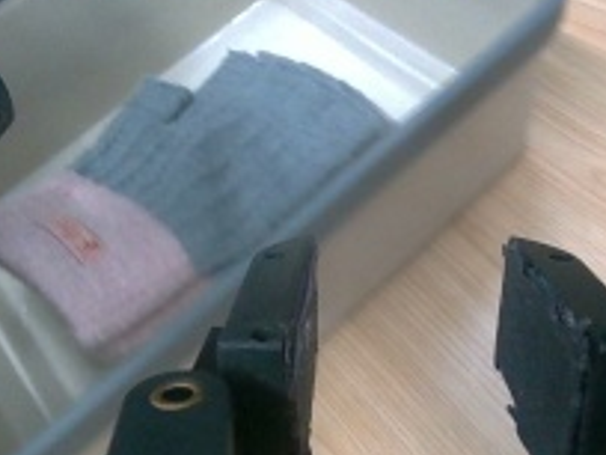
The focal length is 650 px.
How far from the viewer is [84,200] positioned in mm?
265

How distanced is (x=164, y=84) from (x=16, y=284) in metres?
0.113

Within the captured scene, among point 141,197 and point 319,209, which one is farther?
point 141,197

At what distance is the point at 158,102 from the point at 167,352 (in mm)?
162

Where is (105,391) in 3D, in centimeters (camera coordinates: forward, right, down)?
(16.4, -4.9, 4.1)

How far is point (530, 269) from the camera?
0.091 m

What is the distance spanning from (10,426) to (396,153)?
0.191 m

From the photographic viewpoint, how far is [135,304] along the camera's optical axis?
234 mm

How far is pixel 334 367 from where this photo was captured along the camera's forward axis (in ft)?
0.806

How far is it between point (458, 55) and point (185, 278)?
0.157m

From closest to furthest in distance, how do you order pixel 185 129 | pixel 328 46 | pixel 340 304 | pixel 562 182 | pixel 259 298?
pixel 259 298, pixel 340 304, pixel 562 182, pixel 185 129, pixel 328 46

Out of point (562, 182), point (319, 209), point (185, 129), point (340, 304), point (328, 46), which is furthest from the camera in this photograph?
point (328, 46)

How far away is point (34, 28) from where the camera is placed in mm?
296

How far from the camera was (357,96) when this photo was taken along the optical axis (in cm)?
28.1

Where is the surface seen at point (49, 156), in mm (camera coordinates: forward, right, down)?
(333, -126, -35)

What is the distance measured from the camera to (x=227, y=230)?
257 millimetres

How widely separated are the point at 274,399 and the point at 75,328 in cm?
17.1

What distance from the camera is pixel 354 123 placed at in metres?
0.271

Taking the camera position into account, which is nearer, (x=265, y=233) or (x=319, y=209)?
(x=319, y=209)

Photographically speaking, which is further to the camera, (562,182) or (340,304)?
(562,182)

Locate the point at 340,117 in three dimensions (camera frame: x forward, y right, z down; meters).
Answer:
(0.274, 0.016, -0.046)

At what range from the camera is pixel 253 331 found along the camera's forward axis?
7.7cm

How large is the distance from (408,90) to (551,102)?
6.5cm
